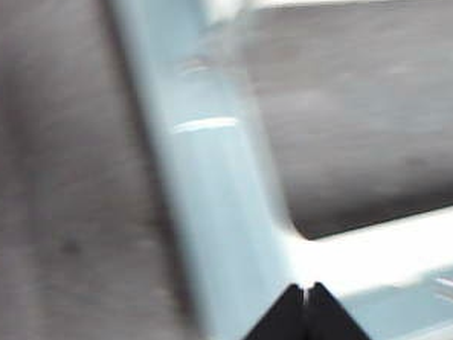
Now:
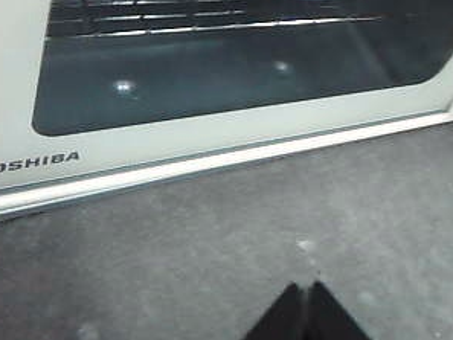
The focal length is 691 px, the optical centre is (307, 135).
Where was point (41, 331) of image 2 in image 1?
hidden
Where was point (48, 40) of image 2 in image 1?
out of view
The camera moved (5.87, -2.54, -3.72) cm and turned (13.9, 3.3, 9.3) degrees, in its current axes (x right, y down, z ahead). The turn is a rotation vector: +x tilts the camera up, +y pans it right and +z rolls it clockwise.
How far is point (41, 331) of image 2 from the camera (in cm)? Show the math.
In image 1: hidden, so can't triangulate
Depth ≈ 30.3 cm
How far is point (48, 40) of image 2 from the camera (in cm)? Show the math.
In image 1: out of view, so can't triangulate
Depth ≈ 23.6 cm
